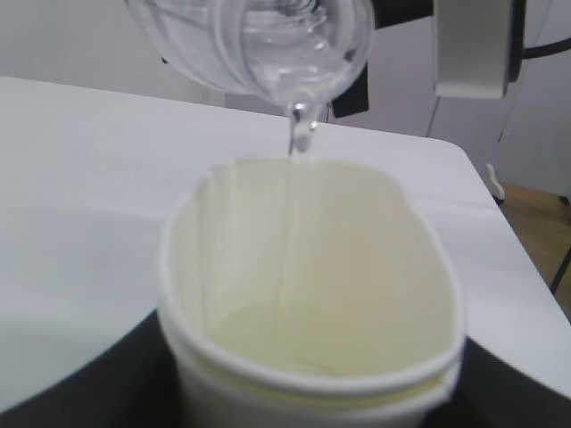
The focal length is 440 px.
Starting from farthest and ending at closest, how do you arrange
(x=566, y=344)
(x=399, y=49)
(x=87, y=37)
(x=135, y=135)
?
(x=399, y=49), (x=87, y=37), (x=135, y=135), (x=566, y=344)

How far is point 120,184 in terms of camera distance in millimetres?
349

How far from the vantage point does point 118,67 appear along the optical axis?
2.575 feet

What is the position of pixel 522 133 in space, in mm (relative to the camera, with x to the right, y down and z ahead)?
(802, -224, 1501)

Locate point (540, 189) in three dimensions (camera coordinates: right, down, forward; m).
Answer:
(0.925, -0.036, 1.608)

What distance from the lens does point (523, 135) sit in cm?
150.6

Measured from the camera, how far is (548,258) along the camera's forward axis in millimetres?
1297

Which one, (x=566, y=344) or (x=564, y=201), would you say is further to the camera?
(x=564, y=201)

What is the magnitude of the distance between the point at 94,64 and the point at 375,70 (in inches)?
35.67

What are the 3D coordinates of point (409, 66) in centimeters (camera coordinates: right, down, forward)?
(38.9, -41.6, 137.9)

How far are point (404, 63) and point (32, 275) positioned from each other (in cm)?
132.3

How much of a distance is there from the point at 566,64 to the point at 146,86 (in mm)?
1279

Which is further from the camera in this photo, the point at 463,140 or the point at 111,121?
the point at 463,140

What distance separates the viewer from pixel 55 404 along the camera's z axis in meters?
0.061

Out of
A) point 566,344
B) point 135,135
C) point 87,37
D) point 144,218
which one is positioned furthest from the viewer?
point 87,37

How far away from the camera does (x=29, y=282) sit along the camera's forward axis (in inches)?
9.68

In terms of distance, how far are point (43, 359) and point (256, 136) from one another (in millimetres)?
306

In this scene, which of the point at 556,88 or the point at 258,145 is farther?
the point at 556,88

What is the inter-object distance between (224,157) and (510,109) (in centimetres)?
134.4

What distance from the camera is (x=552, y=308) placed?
27.0cm

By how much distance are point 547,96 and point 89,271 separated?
156.9 centimetres

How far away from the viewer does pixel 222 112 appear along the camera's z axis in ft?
1.681

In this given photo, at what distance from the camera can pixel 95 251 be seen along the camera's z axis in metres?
0.275
